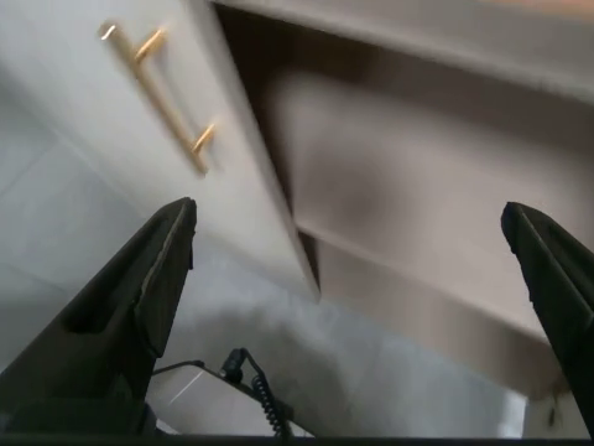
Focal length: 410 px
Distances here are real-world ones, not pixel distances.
How distant is pixel (339, 424) from pixel (220, 415)? Tell me briefly.
=> The distance is about 9.8 inches.
i need the depth for pixel (240, 119)
Tell me briefly.
=> Estimated at 11.4 inches.
Distance from camera: which is greater, pixel (220, 415) or pixel (472, 187)? Tell me briefly.
=> Pixel (220, 415), it's more distant.
Compute the depth of pixel (359, 98) in camera coordinates. Tell me briefly.
=> Roughly 22.2 inches.
What is the depth value of pixel (339, 424)? Tell me briefly.
=> Depth: 29.4 inches.
Estimate depth: pixel (41, 248). Tell me briefly.
=> Estimated at 26.7 inches.
please estimate depth for pixel (202, 384)
Tell me briefly.
=> The depth is 24.9 inches.
